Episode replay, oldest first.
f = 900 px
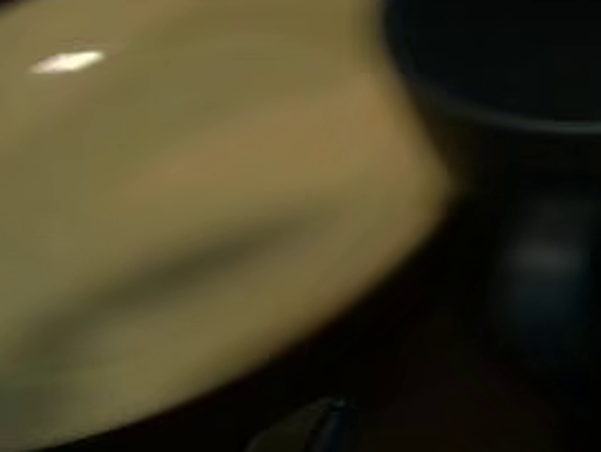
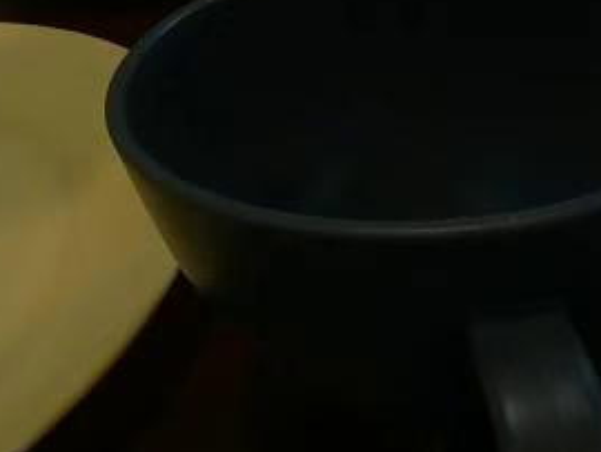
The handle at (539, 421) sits 81 mm from the camera.
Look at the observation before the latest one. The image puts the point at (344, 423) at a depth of 102 mm.
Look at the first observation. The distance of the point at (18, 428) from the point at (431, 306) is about 85 mm.
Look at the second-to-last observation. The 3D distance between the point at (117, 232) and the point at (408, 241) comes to 99 mm.
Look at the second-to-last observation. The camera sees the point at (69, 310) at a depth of 231 mm.
